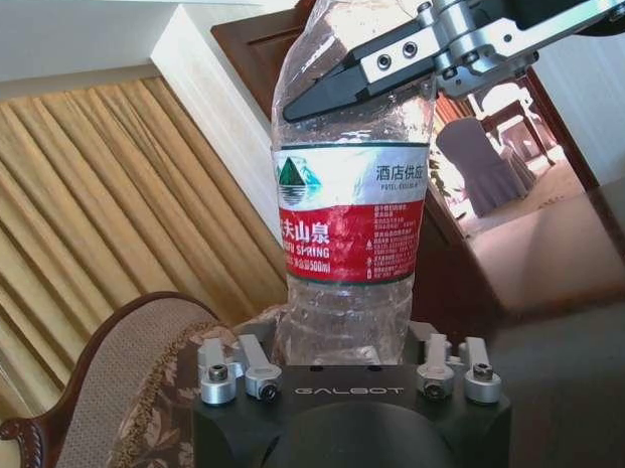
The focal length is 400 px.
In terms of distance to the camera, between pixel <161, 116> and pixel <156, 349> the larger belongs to pixel <161, 116>.
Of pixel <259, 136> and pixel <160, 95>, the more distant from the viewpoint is pixel <160, 95>.
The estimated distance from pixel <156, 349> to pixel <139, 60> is 1.75 meters.
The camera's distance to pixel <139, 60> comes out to 2.36 meters.
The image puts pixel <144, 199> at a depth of 2.46 meters.
